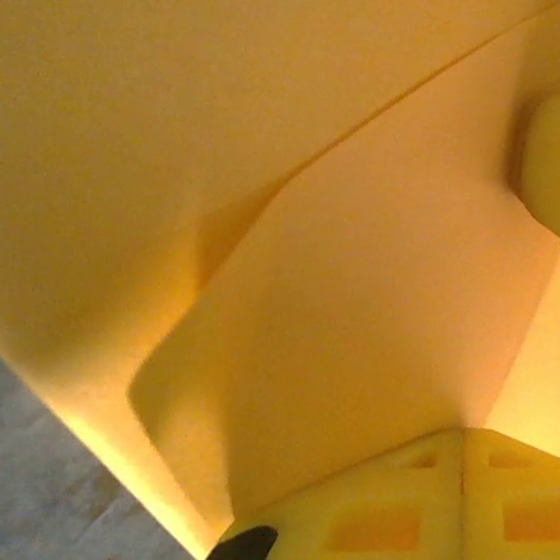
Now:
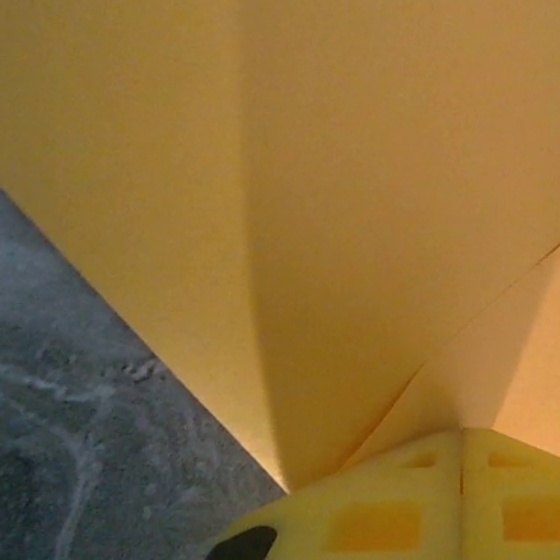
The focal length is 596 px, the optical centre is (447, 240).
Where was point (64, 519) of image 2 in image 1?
out of view
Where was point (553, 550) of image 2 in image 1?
on the gripper
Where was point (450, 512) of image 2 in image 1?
on the gripper
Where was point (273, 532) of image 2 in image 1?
on the gripper
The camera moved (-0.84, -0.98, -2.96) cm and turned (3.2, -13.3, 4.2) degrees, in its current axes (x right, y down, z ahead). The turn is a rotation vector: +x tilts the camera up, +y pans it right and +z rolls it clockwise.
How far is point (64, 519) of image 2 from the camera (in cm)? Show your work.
Match in image 1: out of view, so can't triangulate
Depth ≈ 6.5 cm
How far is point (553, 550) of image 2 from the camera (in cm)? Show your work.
Match in image 1: it moves with the camera, so can't triangulate
Depth ≈ 5.8 cm
